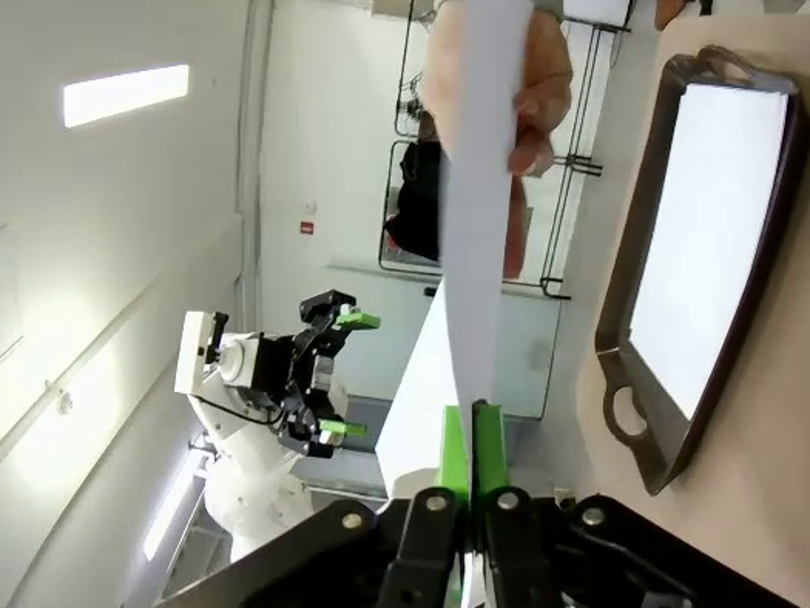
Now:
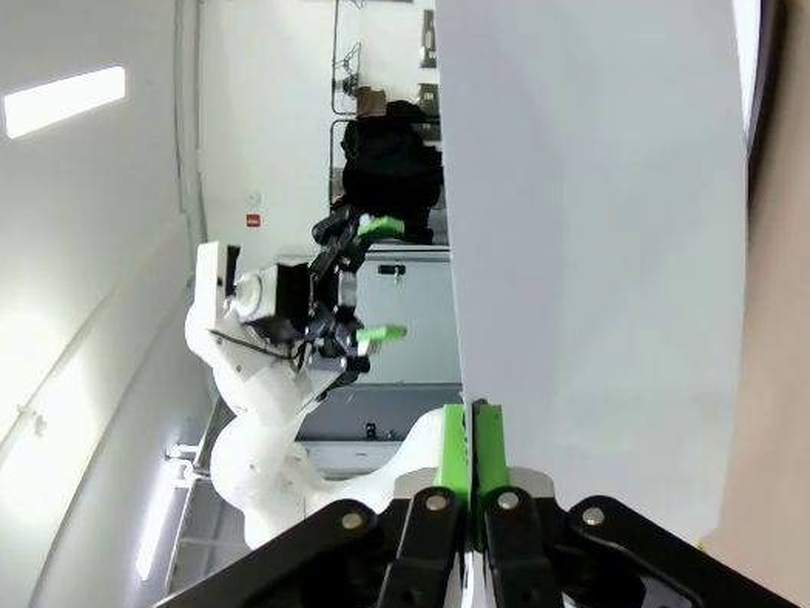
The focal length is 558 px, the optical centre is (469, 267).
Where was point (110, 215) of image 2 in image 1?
[161, 209]
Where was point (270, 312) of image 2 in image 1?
[247, 384]
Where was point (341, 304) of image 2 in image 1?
[314, 387]
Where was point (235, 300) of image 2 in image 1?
[218, 365]
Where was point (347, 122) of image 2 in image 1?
[408, 144]
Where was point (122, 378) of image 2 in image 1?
[154, 368]
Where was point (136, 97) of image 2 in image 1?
[200, 96]
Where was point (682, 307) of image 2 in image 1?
hidden
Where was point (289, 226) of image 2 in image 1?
[341, 237]
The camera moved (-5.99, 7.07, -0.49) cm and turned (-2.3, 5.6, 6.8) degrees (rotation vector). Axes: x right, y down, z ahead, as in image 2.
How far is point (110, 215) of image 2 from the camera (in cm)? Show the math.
In image 1: (161, 209)
Lens distortion: too large to triangulate
Estimated depth ≈ 268.0 cm
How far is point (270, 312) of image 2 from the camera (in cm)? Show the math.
In image 1: (247, 384)
Lens distortion: too large to triangulate
Estimated depth ≈ 47.8 cm
